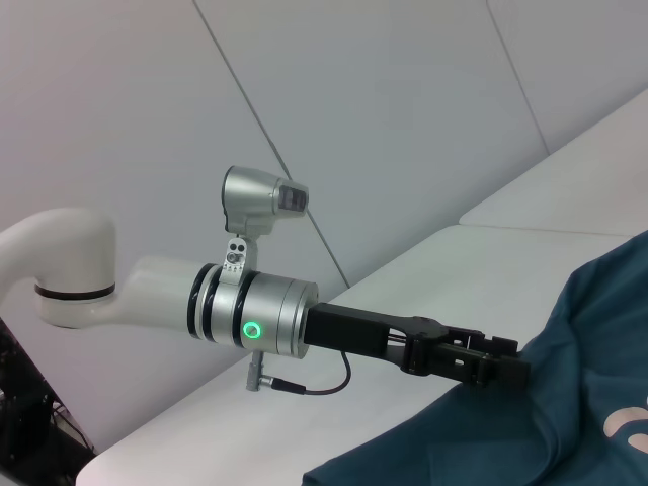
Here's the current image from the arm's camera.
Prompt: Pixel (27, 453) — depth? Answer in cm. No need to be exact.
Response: About 156 cm

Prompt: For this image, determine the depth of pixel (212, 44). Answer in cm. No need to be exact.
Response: About 79 cm

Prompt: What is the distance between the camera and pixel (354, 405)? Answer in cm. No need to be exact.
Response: About 57 cm

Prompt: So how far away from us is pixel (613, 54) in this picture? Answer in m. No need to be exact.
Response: About 0.99 m

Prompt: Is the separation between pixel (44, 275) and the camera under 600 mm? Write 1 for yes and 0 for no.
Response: 1

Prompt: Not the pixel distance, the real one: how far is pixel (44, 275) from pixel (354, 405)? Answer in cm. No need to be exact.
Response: About 29 cm

